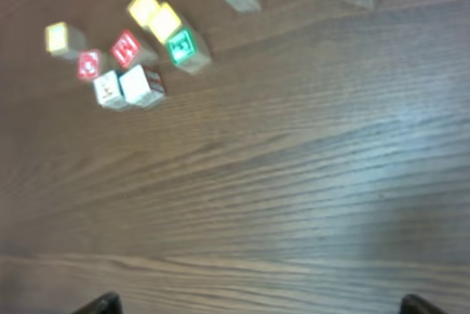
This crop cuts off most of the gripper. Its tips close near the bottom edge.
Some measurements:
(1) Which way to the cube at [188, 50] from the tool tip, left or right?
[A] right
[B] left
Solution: [B] left
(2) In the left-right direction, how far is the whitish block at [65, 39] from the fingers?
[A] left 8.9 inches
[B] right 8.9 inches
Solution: [A] left 8.9 inches
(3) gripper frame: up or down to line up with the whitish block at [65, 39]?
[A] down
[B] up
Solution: [B] up
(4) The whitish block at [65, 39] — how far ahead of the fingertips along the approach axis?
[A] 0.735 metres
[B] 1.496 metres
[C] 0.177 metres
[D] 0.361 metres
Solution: [D] 0.361 metres
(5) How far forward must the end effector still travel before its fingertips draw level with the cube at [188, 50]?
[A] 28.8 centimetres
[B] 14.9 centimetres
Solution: [A] 28.8 centimetres
